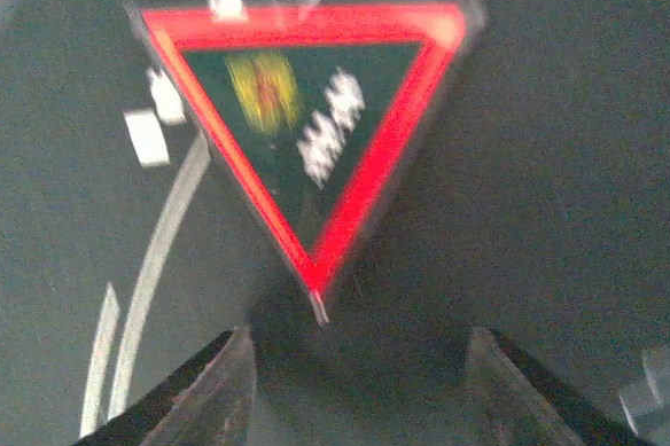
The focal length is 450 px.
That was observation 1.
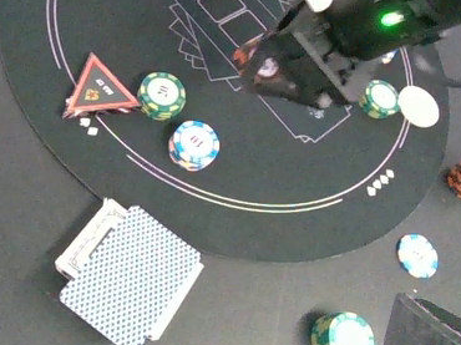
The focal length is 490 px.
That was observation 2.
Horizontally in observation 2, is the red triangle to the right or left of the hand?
Left.
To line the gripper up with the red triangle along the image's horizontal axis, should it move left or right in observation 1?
Right.
